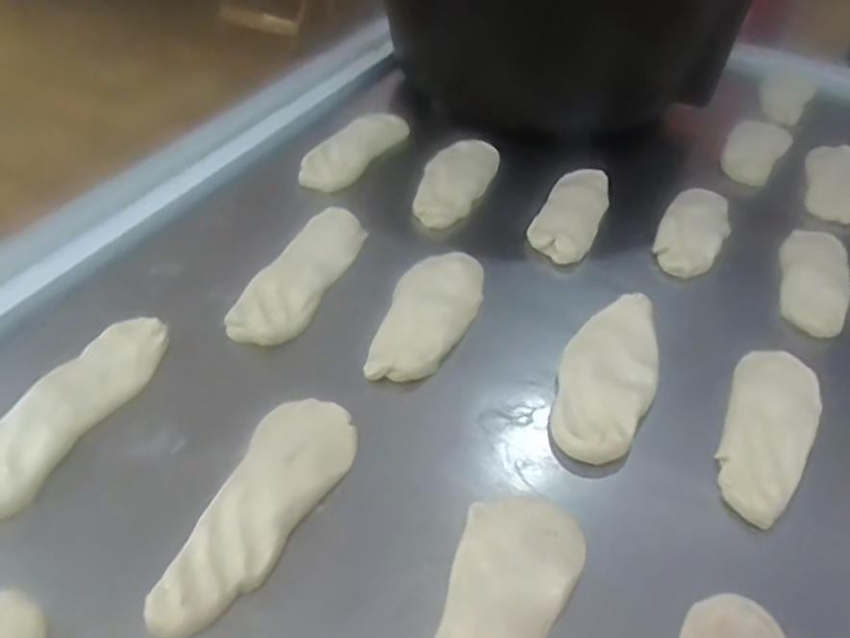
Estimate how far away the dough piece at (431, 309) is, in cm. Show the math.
Opposite edges: (457, 251), (400, 382)
True size: about 11.4 cm
Size in the image = sqrt((457 - 400)^2 + (382 - 251)^2) = 143 px
Focal length: about 730 px
Distance from the camera = focal length * true size / size in the image = 730 * 11.4 / 143 = 58.2 cm
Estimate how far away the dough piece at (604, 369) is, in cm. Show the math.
Opposite edges: (623, 294), (596, 466)
True size: about 13.0 cm
Size in the image = sqrt((623 - 596)^2 + (466 - 294)^2) = 174 px
Distance from the camera = focal length * true size / size in the image = 730 * 13.0 / 174 = 54.5 cm
